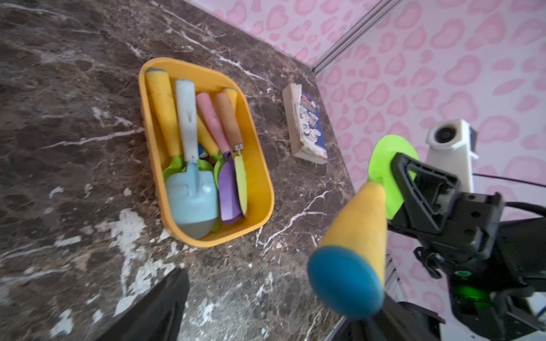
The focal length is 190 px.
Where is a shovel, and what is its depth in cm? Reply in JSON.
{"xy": [230, 206], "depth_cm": 27.7}
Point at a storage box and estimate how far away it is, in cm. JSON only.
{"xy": [211, 81], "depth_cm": 31.8}
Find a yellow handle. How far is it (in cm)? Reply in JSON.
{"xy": [205, 139], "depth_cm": 29.0}
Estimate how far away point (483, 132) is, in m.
0.501
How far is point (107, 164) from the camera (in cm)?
23.7
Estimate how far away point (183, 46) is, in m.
0.377
